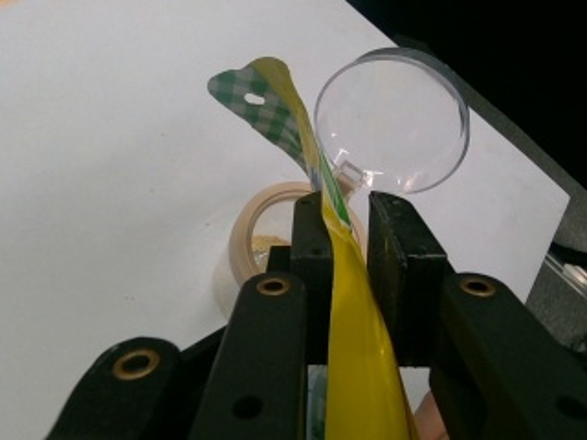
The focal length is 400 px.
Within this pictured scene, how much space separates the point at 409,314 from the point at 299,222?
33 millimetres

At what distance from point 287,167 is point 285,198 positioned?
11.9 centimetres

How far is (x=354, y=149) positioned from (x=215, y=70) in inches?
7.95

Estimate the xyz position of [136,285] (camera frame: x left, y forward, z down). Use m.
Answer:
(0.107, 0.276, 0.045)

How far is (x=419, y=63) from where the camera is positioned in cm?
17.6

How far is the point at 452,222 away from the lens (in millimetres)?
376

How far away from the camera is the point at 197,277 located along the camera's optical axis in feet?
0.95

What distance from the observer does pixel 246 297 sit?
72 mm

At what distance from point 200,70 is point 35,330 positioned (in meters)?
0.24

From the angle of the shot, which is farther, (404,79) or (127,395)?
(404,79)

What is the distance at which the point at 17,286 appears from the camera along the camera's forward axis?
25.6 centimetres

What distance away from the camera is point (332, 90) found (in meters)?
0.20

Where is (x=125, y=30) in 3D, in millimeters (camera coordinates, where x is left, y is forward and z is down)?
(147, 353, -167)

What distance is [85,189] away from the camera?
0.29 metres

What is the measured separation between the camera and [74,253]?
0.27 meters

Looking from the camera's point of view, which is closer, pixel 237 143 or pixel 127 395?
pixel 127 395

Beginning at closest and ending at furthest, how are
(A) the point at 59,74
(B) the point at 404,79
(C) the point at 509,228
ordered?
(B) the point at 404,79 → (A) the point at 59,74 → (C) the point at 509,228

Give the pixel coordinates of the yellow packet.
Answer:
(353,303)
